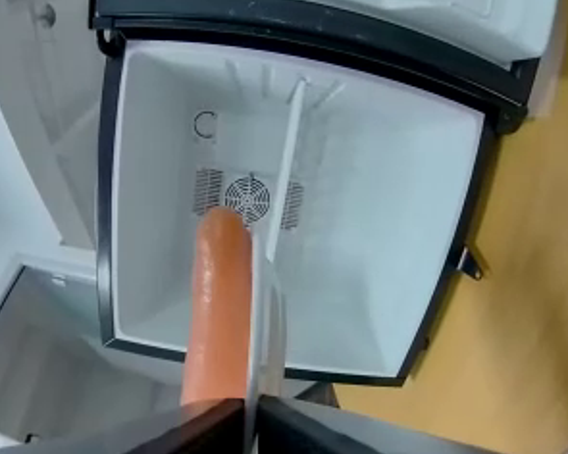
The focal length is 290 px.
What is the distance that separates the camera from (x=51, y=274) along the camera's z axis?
1362 mm

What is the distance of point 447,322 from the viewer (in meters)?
0.377

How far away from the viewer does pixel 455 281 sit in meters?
0.380

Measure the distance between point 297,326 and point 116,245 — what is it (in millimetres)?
307

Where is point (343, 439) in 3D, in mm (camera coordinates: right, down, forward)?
(18, 60, 70)

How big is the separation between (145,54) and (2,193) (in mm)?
1699

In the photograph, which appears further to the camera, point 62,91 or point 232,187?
point 62,91

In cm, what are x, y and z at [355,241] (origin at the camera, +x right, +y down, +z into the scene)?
(13.8, 2.7, 55.8)

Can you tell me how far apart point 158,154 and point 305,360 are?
1.191 feet

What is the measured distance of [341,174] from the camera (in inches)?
20.88

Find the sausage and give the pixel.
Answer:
(214, 306)

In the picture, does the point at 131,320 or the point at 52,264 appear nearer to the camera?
the point at 131,320

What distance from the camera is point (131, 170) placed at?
328 mm

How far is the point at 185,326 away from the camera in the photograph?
1.327ft

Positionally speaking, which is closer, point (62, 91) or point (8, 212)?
point (8, 212)

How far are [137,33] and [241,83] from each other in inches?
5.96

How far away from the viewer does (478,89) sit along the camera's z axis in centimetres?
26.9

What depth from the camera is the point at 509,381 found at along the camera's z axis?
251mm
